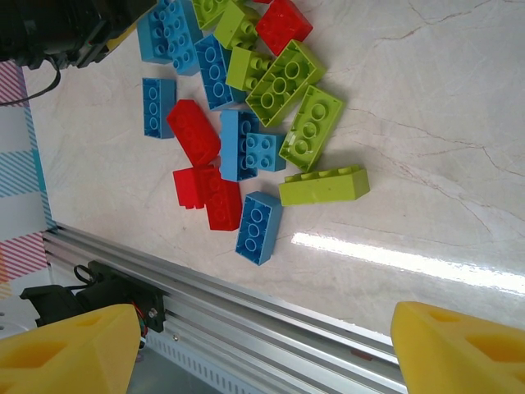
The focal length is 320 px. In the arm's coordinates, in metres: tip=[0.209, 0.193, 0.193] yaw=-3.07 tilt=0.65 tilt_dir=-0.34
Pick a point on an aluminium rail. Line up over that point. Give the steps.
Aluminium rail: pixel (247, 312)
Spot straight below the gripper: (404, 200)
Gap right in the image ≈ -0.162 m
Gap up in the image ≈ -0.155 m
Image right, in the arm's axes = (cos(yaw), sin(yaw)) = (cos(-3.07), sin(-3.07)) = (-0.997, -0.072)
Image up, in the arm's axes = (-sin(yaw), cos(yaw)) = (0.072, -0.997)
Move = gap right * image right + gap up * image up = -0.162 * (-0.997, -0.072) + (-0.155) * (0.072, -0.997) = (0.150, 0.166) m
New position = tip + move = (0.209, 0.193) + (0.150, 0.166) = (0.359, 0.359) m
Length of the move = sqrt(0.150^2 + 0.166^2) = 0.224 m
Lined up before the move (within 0.02 m)? 0.224 >= 0.02, so no
